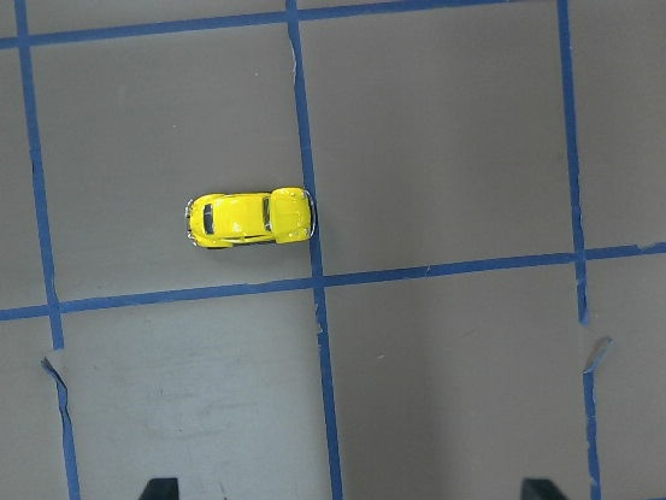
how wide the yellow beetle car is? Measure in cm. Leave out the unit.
4.2
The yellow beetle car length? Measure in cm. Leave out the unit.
10.8
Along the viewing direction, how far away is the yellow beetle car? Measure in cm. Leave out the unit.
46.2
